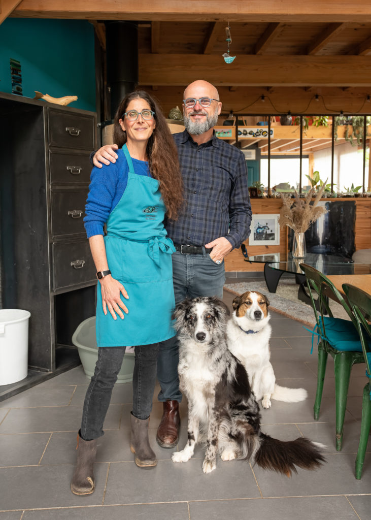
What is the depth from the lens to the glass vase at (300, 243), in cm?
588.7
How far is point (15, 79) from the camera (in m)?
3.160
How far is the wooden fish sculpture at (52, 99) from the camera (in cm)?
335.9
